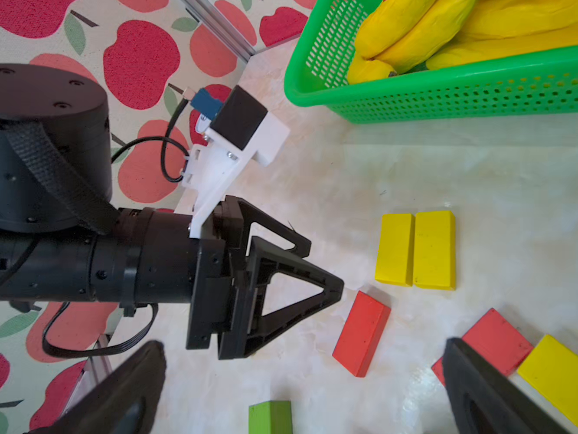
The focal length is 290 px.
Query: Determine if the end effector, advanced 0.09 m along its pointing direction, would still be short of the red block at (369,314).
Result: yes
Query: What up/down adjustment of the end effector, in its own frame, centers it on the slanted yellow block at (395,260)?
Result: down by 0.082 m
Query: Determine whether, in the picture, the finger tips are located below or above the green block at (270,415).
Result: above
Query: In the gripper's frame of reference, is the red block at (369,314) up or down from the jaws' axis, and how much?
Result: down by 0.120 m
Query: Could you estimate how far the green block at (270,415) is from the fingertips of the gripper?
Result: 0.223 m
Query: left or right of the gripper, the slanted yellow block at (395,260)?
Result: right
